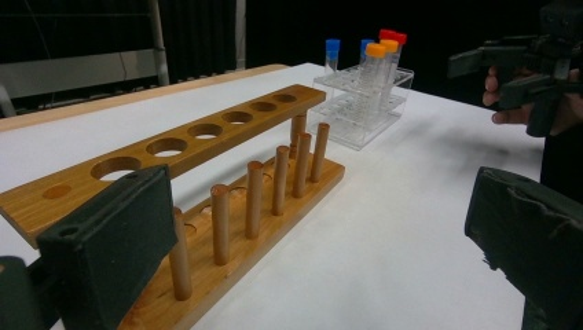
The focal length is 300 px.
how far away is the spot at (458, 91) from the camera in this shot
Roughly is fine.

94 cm

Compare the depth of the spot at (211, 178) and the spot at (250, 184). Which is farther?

the spot at (211, 178)

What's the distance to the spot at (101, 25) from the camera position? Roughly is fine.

182 cm

